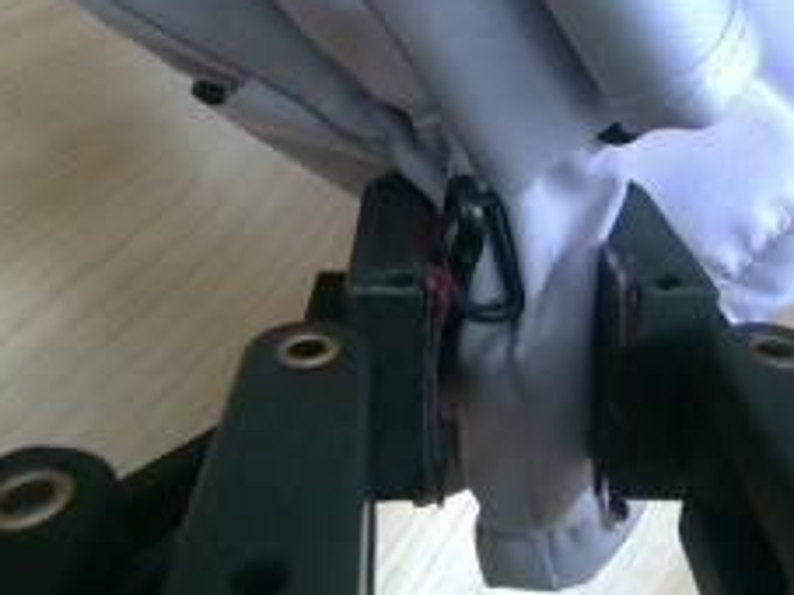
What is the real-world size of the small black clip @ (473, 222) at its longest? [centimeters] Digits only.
1.6
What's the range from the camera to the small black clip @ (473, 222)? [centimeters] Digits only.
8.4
